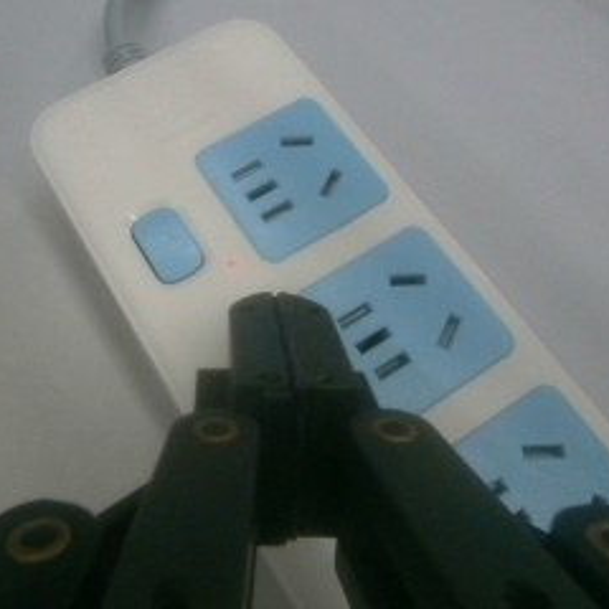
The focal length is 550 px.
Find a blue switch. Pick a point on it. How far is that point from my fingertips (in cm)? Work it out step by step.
Where the fingertips would meet: at (268, 336), depth: about 11.2 cm
Blue switch: at (168, 242), depth: about 12.2 cm
Forward = object depth - fingertip depth = 12.2 - 11.2 = 1.0 cm
Right of the fingertips: about -2.1 cm
Down from the fingertips: about -2.0 cm
Total distance = sqrt(forward^2 + right^2 + down^2) = sqrt(1.0^2 + (-2.1)^2 + (-2.0)^2) = 3.1 cm
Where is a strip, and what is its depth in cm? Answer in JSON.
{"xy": [105, 163], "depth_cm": 13.0}
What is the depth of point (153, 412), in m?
0.138
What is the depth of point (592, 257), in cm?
15.2
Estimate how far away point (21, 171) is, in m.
0.163
